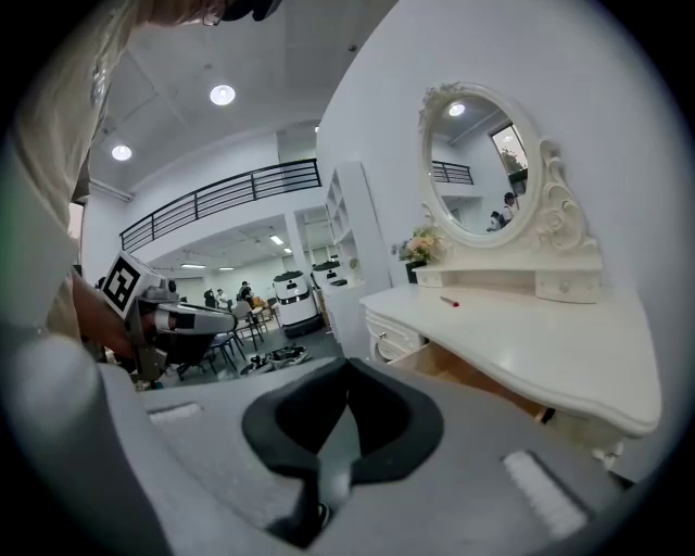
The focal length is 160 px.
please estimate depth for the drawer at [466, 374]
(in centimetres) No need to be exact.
Close to 33 cm.
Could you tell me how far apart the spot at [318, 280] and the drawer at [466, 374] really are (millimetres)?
Straight line: 2595 mm.
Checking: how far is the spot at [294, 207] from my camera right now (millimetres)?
Maybe 3352 mm.
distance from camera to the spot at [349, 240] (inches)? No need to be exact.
It's 78 in away.
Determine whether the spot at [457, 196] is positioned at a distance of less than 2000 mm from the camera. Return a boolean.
True
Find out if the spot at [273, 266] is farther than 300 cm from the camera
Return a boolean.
True
